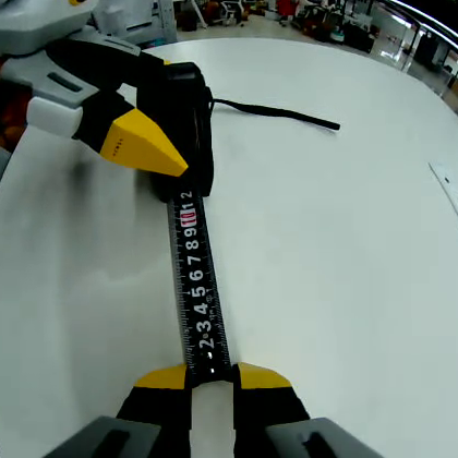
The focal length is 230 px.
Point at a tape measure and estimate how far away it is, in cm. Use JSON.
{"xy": [205, 347], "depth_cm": 11.4}
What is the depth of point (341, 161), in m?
0.181
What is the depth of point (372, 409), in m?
0.105
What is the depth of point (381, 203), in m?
0.164
